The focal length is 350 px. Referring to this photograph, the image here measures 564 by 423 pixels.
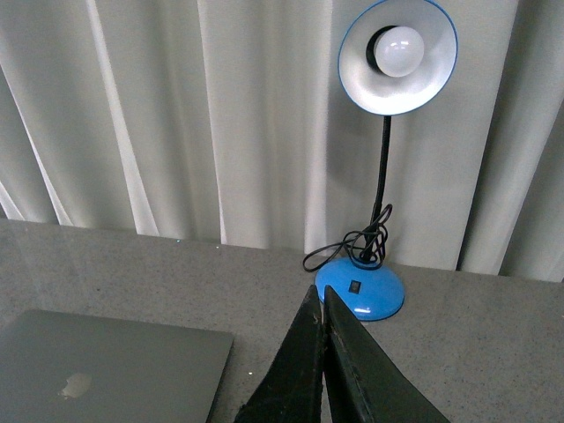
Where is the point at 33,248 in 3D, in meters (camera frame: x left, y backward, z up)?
(0.459, -0.642, -0.059)

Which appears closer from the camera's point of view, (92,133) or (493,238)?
(493,238)

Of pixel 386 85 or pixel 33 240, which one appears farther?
pixel 33 240

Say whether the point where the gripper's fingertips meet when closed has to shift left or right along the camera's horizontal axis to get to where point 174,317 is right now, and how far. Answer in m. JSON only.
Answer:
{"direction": "left", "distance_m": 0.161}

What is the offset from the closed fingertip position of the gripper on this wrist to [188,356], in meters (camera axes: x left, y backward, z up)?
(0.123, -0.325, -0.149)

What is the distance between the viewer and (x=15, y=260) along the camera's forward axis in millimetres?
610

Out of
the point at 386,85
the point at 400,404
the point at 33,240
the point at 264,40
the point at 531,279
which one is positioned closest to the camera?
the point at 400,404

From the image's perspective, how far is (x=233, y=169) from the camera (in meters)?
0.575

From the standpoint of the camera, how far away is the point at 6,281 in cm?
56.1

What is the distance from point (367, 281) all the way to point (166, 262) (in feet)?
1.114

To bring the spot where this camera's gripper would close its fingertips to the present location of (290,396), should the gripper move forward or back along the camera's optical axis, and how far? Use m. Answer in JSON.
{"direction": "back", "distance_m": 0.039}

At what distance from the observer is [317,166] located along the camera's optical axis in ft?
1.782

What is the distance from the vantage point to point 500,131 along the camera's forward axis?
1.624 ft

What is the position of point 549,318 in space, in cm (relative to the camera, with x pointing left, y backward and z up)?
(-38.8, -50.5, -14.9)

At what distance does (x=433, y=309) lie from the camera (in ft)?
1.704

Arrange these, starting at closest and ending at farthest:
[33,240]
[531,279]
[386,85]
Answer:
1. [386,85]
2. [531,279]
3. [33,240]

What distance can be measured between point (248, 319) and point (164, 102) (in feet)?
1.194

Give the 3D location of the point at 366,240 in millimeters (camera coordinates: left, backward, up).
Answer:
(-133, -559, -39)

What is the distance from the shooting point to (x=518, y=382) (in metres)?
0.416

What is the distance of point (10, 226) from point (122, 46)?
470 millimetres

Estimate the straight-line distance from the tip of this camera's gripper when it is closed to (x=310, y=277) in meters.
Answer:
0.487

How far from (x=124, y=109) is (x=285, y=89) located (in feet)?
0.816

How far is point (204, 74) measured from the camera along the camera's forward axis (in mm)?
538

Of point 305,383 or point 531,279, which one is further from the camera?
point 531,279

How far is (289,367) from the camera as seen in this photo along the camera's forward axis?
0.224 ft

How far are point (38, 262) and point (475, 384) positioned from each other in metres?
0.693
